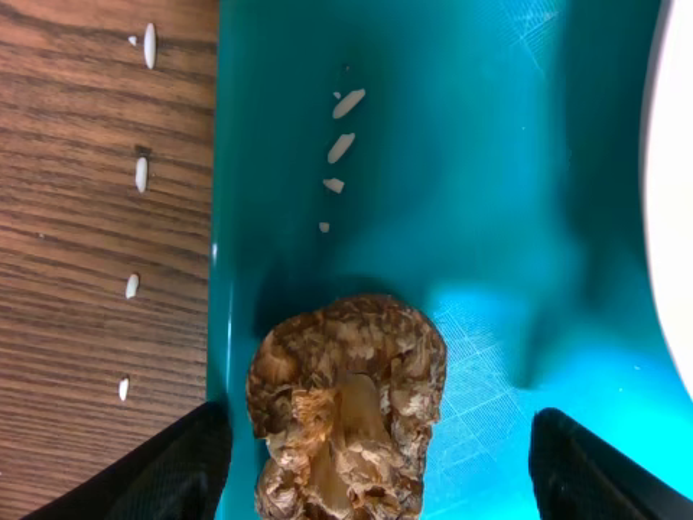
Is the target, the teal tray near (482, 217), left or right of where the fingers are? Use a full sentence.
To grasp the teal tray near (482, 217), the jaws have to slide right.

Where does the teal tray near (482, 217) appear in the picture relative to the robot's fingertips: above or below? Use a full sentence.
In the picture, the teal tray near (482, 217) is above the robot's fingertips.

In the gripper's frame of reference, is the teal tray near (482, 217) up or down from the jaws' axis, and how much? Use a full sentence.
The gripper's vertical error to the teal tray near (482, 217), expressed in its own frame, is 4.0 cm up.

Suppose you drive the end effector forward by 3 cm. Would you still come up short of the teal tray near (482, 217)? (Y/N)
N

